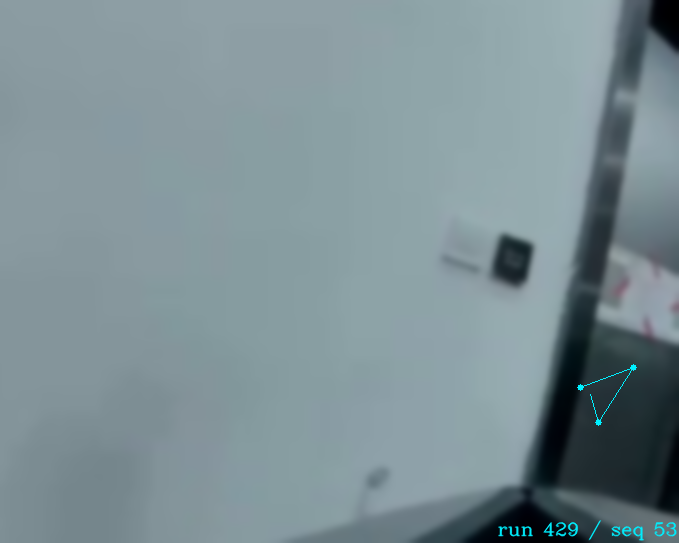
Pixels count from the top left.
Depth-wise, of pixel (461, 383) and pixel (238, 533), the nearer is pixel (238, 533).
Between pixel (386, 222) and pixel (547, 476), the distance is 61.8 cm.
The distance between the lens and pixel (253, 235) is 61.9 cm.
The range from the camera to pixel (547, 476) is 67.4 cm.
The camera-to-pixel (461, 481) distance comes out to 66.5 cm.
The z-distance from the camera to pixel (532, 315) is 70.9 cm.
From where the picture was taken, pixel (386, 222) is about 66.3 cm away.
